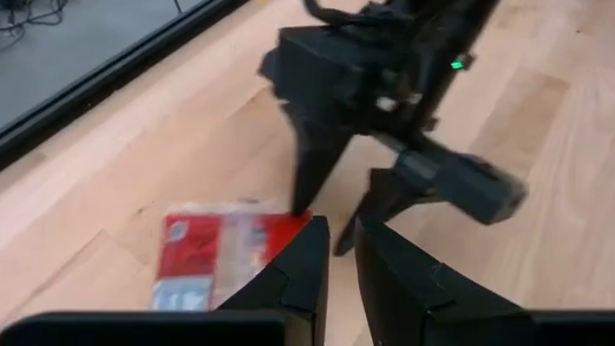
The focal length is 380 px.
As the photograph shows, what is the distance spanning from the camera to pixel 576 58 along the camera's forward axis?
390 millimetres

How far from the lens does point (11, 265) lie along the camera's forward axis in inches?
10.34

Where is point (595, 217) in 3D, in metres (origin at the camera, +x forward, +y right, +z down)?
(0.278, 0.211, 0.033)

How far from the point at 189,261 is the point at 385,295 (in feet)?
0.66

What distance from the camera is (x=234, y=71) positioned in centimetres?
38.5

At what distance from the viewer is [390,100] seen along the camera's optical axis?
0.20 m

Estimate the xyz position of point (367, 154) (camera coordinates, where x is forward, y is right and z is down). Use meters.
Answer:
(0.318, 0.050, -0.016)

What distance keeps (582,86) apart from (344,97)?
0.31 m

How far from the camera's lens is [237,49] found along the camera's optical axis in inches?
16.09

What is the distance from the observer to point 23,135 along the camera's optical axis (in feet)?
1.04

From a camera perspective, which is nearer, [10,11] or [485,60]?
[485,60]

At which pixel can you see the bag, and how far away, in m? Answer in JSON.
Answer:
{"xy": [215, 255], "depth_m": 0.255}

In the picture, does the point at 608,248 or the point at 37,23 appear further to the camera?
the point at 37,23

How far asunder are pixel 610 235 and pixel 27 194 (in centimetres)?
43.9

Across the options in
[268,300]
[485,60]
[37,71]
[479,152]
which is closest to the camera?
[268,300]

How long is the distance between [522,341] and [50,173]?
0.36 metres

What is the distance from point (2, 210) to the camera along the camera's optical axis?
0.29 metres

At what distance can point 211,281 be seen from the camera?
0.793ft
